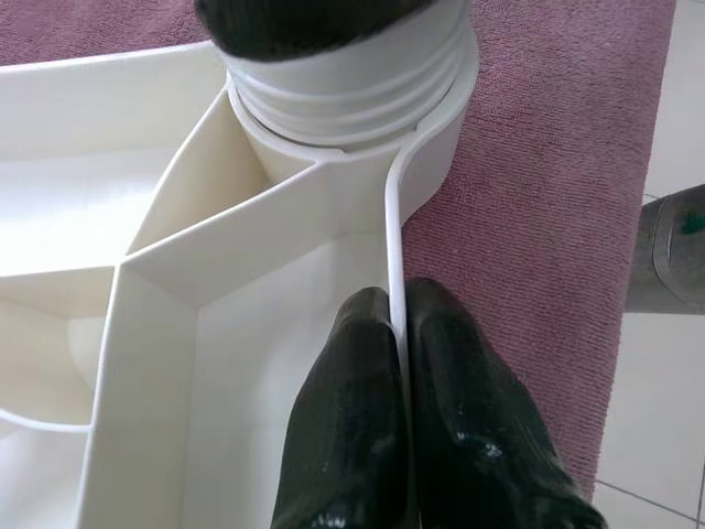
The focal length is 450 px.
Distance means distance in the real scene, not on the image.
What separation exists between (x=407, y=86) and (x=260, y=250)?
2.70 inches

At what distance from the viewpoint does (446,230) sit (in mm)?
143

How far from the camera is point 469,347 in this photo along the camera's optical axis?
0.220ft

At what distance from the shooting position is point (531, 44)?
167 mm

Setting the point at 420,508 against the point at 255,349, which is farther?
the point at 255,349

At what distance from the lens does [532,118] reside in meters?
0.155

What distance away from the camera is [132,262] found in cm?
11.9

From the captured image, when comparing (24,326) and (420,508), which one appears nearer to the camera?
(420,508)

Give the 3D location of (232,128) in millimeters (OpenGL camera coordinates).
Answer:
(-36, 39, -131)

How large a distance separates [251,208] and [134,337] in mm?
49

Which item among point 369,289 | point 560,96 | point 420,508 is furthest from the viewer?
point 560,96

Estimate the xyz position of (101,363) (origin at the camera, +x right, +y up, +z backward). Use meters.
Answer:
(-0.063, -0.025, -0.111)

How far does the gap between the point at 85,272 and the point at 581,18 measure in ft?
0.638

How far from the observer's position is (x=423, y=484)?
0.064m

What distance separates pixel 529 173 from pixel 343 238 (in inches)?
2.56

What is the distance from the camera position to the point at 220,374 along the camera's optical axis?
0.141m

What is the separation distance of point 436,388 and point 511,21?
16.2 centimetres

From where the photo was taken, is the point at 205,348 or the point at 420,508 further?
the point at 205,348

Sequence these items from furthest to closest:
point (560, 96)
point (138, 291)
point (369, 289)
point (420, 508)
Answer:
point (560, 96) → point (138, 291) → point (369, 289) → point (420, 508)

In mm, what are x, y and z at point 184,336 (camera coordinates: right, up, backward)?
(-54, -23, -142)

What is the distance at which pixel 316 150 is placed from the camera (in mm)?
104

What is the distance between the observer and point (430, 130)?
99 millimetres

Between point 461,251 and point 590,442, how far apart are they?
0.063m
